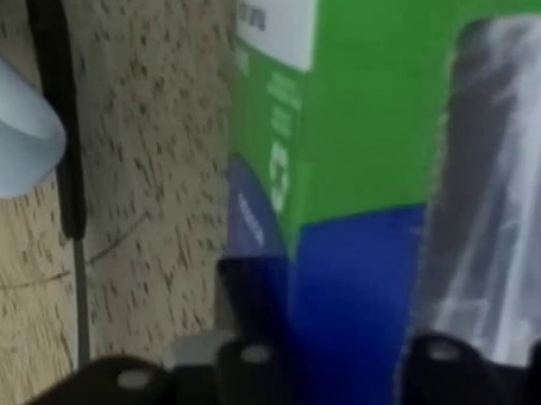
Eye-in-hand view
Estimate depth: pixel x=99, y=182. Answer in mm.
About 239 mm from the camera.
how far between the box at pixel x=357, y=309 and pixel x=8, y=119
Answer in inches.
Straight line: 3 in.
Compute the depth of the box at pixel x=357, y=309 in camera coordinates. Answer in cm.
Somewhere near 13 cm.
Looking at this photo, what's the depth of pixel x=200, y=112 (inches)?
I'd estimate 9 in.
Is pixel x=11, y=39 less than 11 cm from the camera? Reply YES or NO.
NO.
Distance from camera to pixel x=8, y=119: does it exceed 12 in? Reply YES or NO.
NO.
